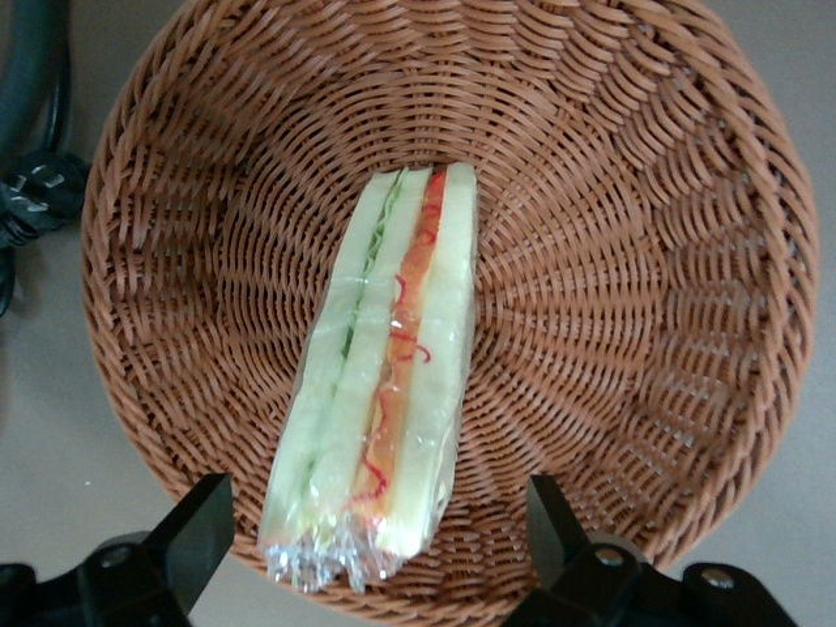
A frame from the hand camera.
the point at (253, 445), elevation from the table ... 2.1 cm
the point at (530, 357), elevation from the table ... 1.5 cm
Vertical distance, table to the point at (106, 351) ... 5.4 cm
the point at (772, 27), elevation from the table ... 0.0 cm
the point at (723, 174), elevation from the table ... 4.1 cm
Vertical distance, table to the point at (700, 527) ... 5.5 cm
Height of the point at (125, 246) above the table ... 4.5 cm
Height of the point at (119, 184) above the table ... 5.1 cm
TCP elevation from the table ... 10.3 cm
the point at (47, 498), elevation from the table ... 0.0 cm
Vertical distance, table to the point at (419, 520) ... 11.9 cm
